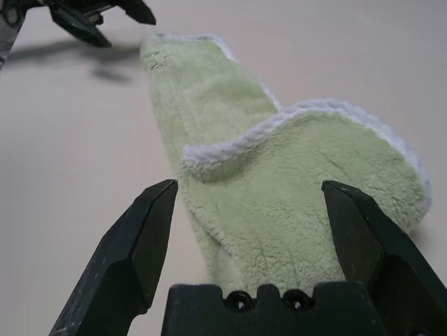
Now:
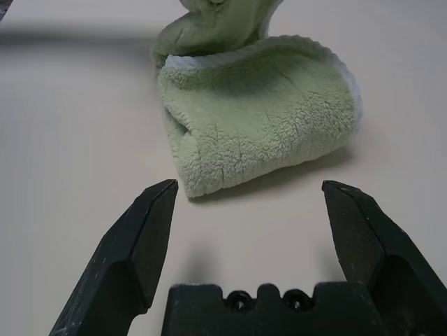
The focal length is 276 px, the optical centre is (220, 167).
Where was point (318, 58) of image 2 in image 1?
moved
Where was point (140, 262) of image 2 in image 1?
on the gripper
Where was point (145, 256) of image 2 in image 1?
on the gripper
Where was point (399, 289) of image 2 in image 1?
on the gripper
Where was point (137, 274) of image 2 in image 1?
on the gripper
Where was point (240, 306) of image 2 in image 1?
on the gripper
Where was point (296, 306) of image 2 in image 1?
on the gripper
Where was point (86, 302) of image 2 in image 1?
on the gripper
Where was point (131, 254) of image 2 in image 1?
on the gripper
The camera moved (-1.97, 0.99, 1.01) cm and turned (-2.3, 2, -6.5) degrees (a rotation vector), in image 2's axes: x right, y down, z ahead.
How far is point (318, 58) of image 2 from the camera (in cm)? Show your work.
Same point in image 1: it moved, so can't triangulate
Estimated depth ≈ 19.1 cm
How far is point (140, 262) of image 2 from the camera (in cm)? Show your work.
Same point in image 1: it moves with the camera, so can't triangulate
Estimated depth ≈ 8.3 cm
